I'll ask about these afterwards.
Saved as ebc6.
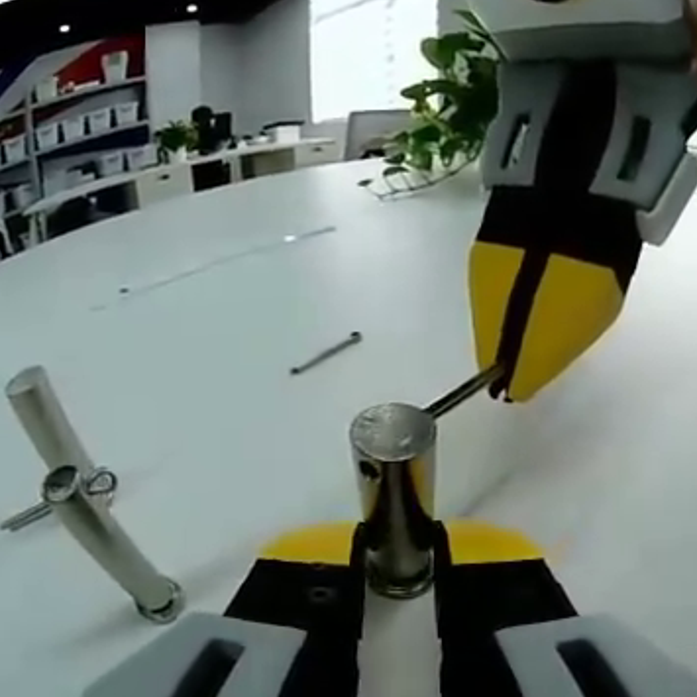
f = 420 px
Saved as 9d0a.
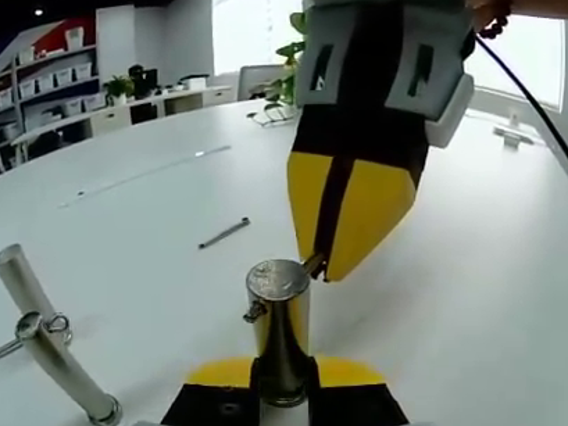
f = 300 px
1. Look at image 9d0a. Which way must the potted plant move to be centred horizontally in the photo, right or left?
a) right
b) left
a
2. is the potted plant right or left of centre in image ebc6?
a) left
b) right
b
